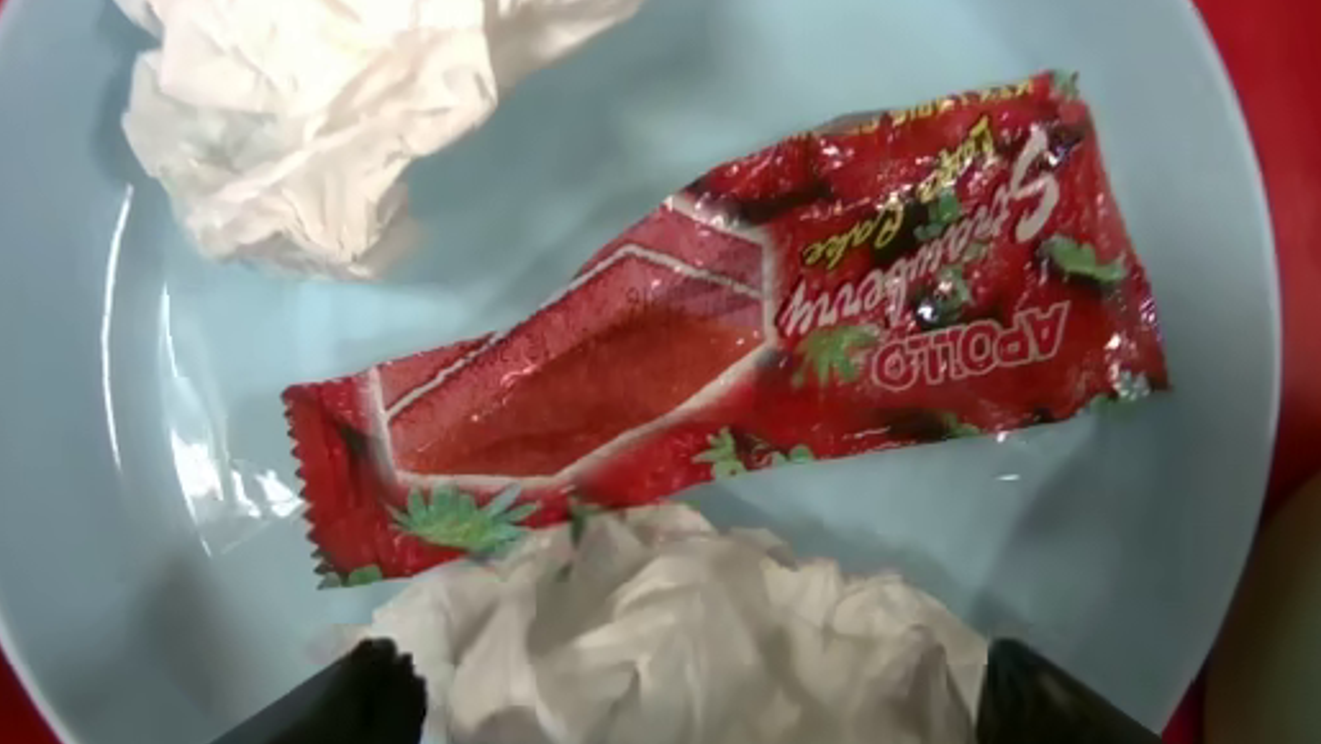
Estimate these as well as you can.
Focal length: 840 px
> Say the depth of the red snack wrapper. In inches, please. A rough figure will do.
5 inches.
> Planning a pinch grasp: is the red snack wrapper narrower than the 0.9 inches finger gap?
No.
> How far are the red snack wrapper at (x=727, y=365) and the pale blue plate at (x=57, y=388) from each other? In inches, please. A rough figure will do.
4 inches.
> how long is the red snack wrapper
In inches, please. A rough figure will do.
5 inches.
